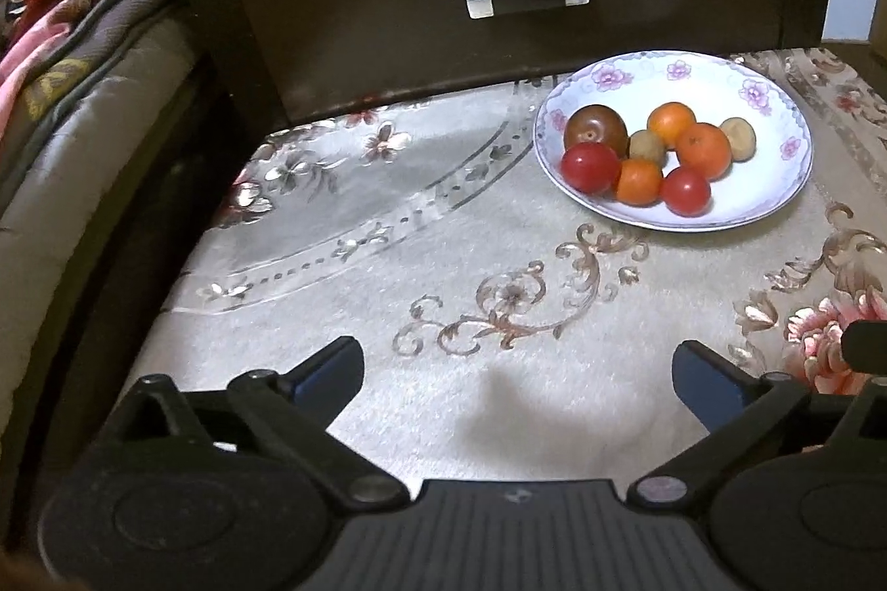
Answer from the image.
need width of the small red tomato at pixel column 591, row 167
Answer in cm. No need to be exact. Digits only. 3
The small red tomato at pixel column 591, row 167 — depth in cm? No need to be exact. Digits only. 27
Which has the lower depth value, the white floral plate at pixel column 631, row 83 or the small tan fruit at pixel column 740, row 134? small tan fruit
